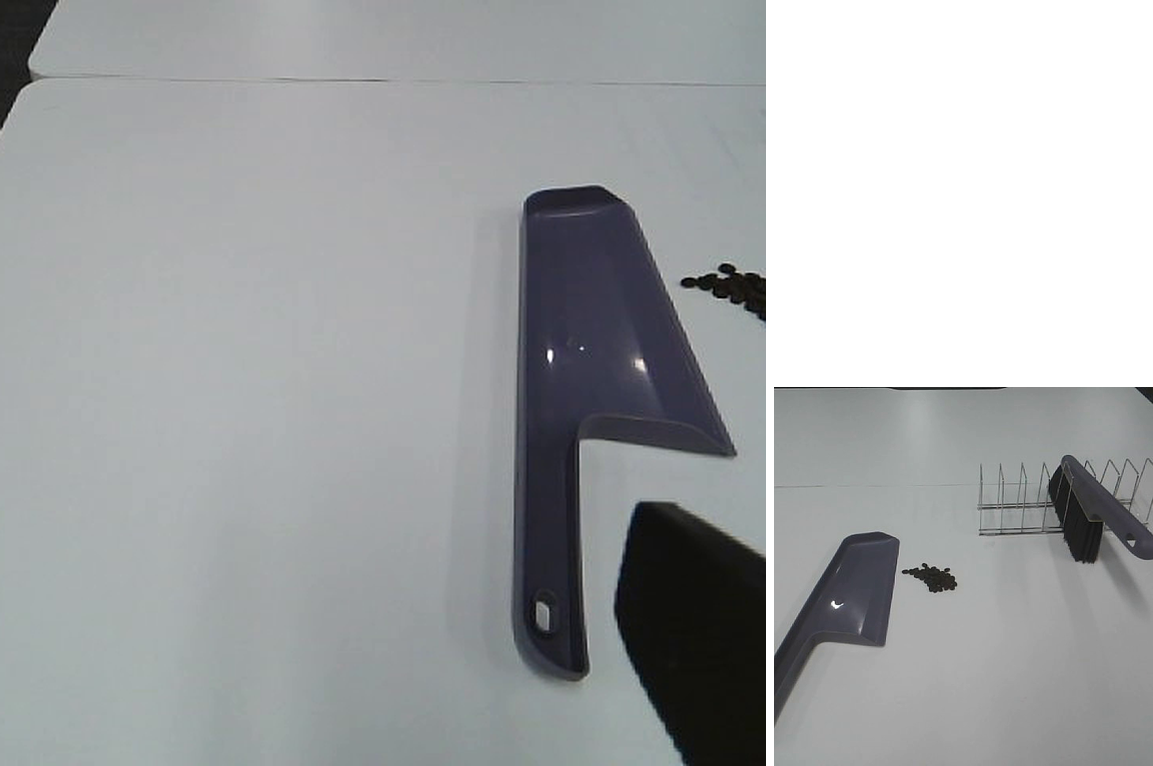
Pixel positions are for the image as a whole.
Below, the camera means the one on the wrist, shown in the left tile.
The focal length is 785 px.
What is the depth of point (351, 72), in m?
0.666
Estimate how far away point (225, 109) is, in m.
0.633
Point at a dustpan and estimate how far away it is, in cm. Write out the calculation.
Location: (599, 353)
Endpoints: (518, 432), (728, 436)
Size in pixels = sqrt((728 - 518)^2 + (436 - 432)^2) = 210 px
Physical size ≈ 11.1 cm
Distance = focal length * physical size / size in pixels = 785 * 11.1 / 210 = 41.5 cm
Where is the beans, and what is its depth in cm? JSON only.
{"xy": [758, 294], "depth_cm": 49.5}
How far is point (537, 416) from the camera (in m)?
0.430
